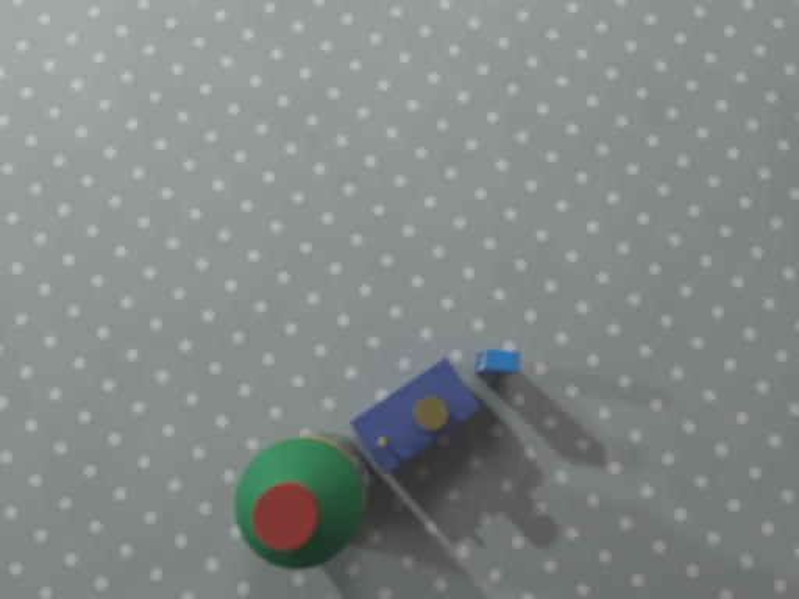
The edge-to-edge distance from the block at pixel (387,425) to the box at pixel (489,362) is 1.4cm.
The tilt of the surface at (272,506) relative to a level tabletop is 0°.
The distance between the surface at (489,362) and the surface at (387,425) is 7.4cm.
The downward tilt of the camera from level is 82°.
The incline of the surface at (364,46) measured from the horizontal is 0°.
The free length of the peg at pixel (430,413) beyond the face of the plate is 2.6cm.
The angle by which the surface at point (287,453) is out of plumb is 35°.
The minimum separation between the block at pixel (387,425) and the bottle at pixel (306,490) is 0.8cm.
